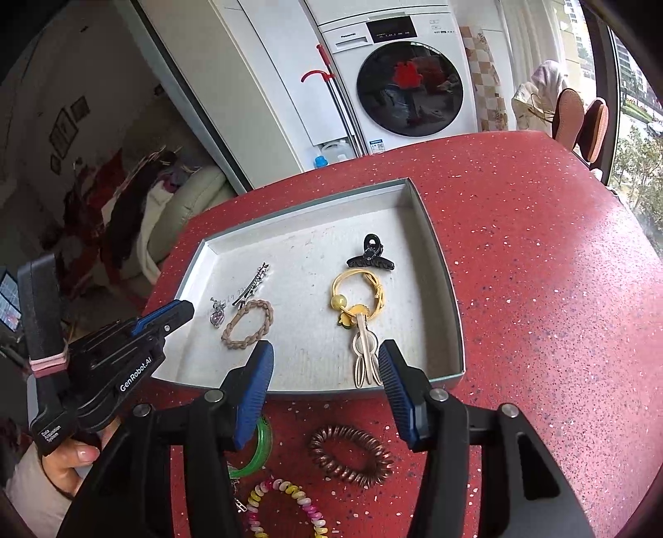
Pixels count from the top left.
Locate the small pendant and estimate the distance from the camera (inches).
column 216, row 315, 10.5 in

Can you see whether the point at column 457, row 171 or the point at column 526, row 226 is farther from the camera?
The point at column 457, row 171 lies farther out.

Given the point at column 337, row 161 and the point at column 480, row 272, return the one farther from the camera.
The point at column 337, row 161 is the farther one.

